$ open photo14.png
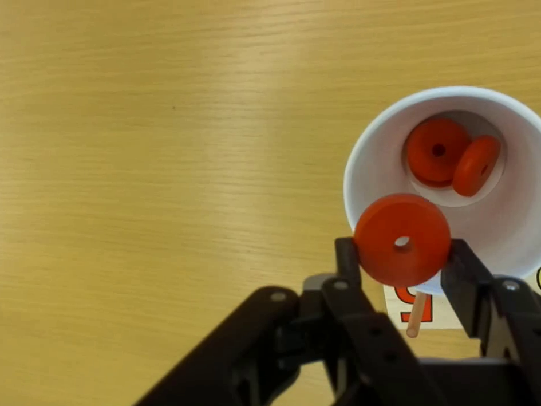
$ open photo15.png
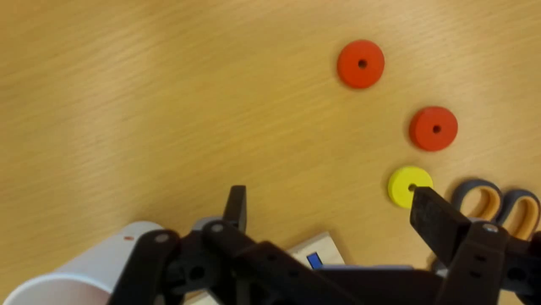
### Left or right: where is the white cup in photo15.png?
left

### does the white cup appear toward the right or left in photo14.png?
right

